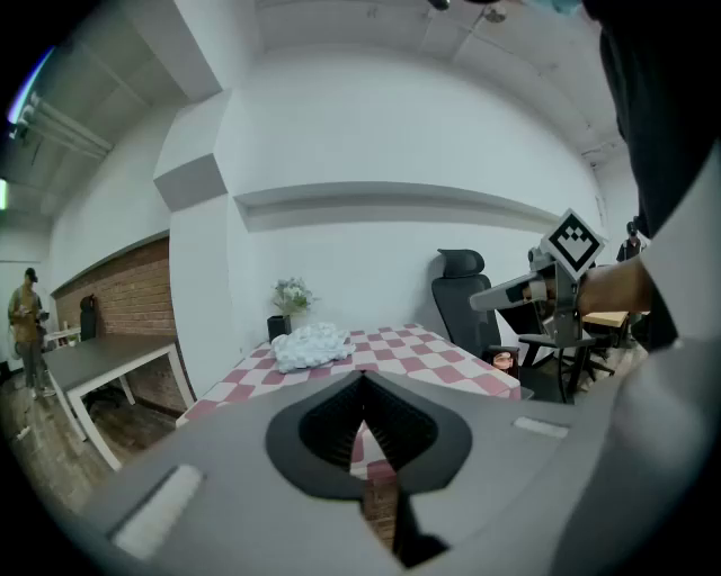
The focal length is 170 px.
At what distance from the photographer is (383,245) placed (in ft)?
3.009

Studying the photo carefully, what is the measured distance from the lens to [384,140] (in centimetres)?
71.1

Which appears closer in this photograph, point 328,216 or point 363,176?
point 363,176

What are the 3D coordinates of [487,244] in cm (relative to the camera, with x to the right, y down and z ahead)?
(87.6, -30.8, 100.9)

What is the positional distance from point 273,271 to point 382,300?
0.614 metres

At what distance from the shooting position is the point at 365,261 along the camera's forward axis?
0.908 meters

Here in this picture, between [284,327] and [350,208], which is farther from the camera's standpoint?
[350,208]

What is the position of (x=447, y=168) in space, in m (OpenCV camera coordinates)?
(0.475, -0.665, 0.762)

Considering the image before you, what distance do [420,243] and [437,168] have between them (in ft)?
1.419

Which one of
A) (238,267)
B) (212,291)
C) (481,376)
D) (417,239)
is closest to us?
(481,376)

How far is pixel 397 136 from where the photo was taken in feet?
2.349

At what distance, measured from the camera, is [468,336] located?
0.786 meters

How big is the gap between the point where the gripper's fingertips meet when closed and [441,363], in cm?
45.9

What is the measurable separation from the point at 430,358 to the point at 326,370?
336 mm

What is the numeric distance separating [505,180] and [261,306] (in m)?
1.706

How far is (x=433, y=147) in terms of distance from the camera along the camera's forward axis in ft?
2.435

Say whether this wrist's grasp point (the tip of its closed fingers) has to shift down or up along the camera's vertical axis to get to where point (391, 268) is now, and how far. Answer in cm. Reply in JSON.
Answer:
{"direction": "up", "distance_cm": 16.7}

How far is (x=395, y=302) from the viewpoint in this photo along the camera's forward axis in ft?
3.079

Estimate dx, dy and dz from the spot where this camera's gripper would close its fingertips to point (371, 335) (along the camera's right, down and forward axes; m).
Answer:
(0.038, 0.168, 0.669)

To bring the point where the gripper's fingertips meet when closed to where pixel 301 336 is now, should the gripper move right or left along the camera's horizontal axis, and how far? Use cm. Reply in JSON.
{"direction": "left", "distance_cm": 22.2}

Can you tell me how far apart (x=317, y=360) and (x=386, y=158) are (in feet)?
3.086

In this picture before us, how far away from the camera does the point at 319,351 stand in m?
0.522

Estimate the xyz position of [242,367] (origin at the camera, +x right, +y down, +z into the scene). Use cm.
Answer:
(-41.6, 27.7, 49.7)

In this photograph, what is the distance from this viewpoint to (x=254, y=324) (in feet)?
2.705

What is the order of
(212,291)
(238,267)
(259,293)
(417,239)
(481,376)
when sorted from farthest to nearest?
(417,239), (259,293), (238,267), (212,291), (481,376)

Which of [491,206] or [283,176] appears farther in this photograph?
[491,206]

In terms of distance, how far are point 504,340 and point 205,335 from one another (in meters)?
1.925
